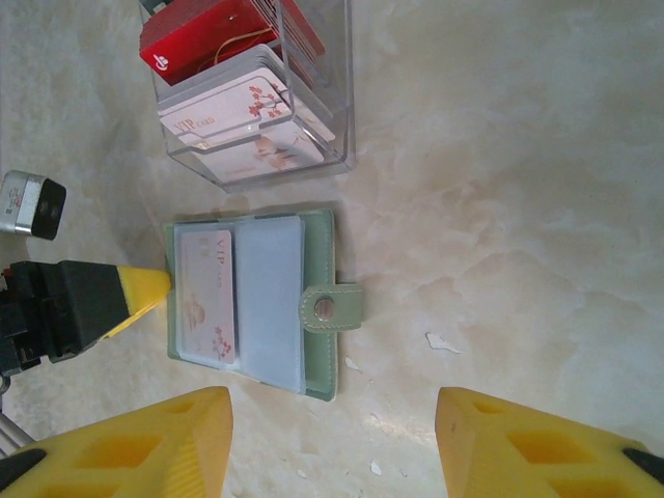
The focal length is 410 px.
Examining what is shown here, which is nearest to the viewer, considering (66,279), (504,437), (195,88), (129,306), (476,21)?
(504,437)

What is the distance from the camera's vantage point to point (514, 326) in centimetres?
17.0

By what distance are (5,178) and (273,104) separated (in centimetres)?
20.6

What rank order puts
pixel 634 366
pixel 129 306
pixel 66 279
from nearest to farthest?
pixel 634 366 → pixel 66 279 → pixel 129 306

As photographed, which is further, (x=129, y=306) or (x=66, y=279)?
(x=129, y=306)

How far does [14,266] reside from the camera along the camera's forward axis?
0.811 ft

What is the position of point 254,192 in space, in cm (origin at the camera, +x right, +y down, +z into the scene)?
(-5.0, -3.9, 26.2)

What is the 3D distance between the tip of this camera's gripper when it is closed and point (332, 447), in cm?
15.3

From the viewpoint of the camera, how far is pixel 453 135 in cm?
18.4

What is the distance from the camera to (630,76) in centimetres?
14.4

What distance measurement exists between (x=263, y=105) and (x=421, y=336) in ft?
0.442

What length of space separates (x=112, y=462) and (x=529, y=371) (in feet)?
0.504

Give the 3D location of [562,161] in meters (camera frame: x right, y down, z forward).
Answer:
(0.090, -0.036, 0.158)

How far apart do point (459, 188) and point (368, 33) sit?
96 millimetres

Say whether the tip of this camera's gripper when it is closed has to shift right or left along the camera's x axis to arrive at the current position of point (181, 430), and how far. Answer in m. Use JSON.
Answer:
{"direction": "left", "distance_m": 0.027}

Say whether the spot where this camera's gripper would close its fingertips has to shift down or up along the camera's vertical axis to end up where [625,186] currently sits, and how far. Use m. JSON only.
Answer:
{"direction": "up", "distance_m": 0.060}

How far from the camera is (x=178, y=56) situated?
0.212 metres

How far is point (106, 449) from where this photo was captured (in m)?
0.069

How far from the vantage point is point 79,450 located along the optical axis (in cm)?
6.4

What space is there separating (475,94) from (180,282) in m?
0.228

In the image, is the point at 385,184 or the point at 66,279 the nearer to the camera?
the point at 385,184

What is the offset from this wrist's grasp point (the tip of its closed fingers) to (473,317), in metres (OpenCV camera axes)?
(0.062, -0.007, 0.086)

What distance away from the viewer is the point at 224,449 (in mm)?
88

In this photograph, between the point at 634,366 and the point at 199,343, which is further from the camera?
the point at 199,343

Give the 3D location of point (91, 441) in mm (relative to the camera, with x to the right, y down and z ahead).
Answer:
(-40, 31, 67)

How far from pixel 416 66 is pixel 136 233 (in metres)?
0.274

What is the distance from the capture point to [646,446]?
14.3 centimetres
